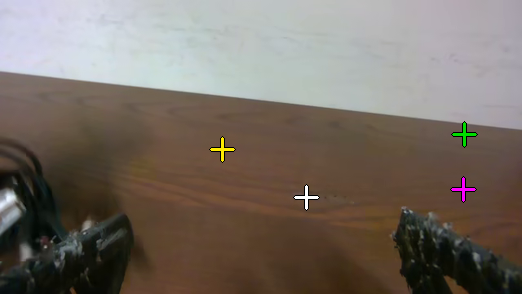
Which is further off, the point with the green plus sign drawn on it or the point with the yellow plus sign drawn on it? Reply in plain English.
The point with the green plus sign drawn on it sits farther back.
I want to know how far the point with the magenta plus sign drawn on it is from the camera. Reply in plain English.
The depth is 38.8 cm.
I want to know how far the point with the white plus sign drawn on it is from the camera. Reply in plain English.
The depth is 35.1 cm.
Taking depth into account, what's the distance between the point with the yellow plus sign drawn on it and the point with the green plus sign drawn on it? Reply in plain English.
Straight line: 49.6 cm.
